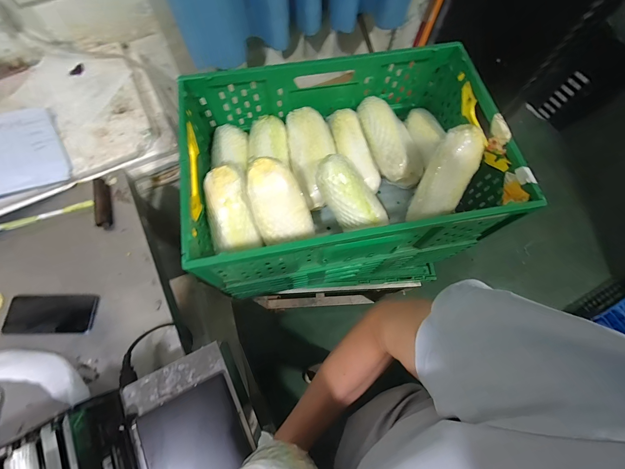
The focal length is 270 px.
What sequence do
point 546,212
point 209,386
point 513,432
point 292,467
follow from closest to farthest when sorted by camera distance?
point 513,432, point 292,467, point 209,386, point 546,212

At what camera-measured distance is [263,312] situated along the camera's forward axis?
1211 millimetres

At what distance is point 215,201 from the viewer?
1.667 ft

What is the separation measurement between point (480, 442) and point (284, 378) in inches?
45.64

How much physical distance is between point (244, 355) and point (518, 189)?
98.8 cm

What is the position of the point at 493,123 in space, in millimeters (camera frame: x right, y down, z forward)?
(343, -211, 516)

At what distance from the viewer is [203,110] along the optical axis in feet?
1.991

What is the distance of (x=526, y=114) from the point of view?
161.5cm

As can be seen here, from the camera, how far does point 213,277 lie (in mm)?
510

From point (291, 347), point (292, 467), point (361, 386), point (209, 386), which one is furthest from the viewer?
point (291, 347)

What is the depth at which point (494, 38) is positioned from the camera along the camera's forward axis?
1036mm

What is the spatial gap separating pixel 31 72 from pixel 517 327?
1.143 m

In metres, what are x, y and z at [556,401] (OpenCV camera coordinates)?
(0.122, 0.084, 0.136)

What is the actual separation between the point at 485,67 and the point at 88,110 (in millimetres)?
1407

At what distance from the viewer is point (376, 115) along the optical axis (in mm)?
619

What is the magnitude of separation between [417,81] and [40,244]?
91.2 cm

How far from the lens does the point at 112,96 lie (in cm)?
71.1

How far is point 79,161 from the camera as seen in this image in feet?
2.098

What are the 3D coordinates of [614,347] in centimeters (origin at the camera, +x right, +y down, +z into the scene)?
(15.1, 5.6, 13.6)

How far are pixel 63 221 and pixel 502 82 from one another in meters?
1.575

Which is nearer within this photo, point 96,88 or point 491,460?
point 491,460

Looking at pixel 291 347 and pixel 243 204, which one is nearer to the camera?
pixel 243 204

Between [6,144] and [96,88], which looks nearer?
[6,144]
